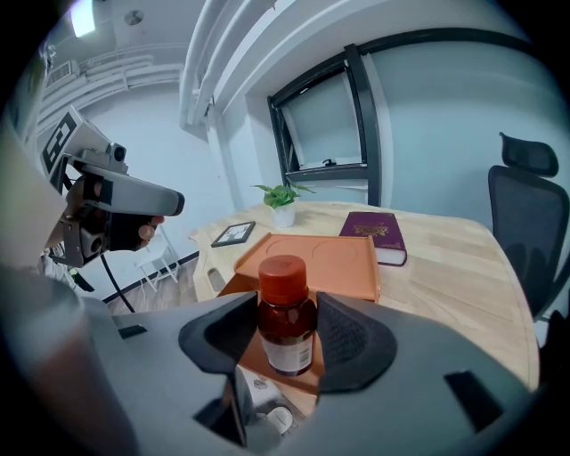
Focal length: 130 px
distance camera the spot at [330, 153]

112.9 centimetres.

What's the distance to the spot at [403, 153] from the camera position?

62.3 centimetres.

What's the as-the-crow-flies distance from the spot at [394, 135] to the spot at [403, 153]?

12.7 centimetres.

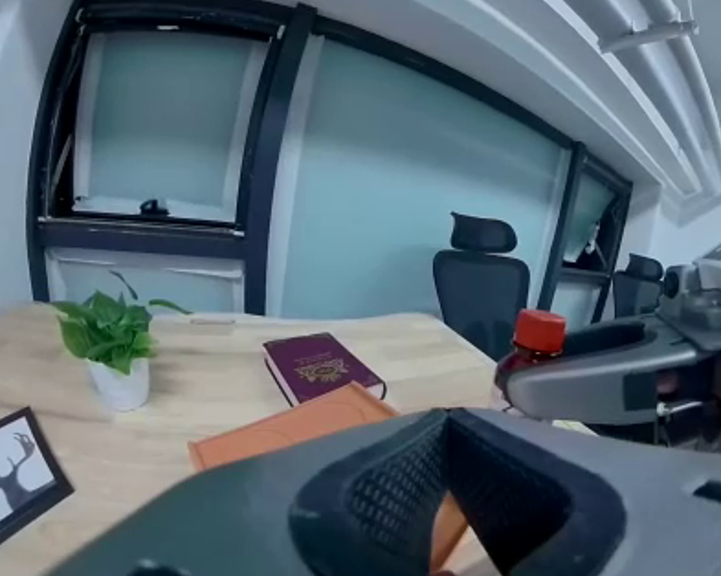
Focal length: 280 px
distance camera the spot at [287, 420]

35.4 centimetres.

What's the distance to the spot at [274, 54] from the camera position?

83.8 centimetres.

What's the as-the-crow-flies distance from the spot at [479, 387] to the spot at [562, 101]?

135.5 centimetres.

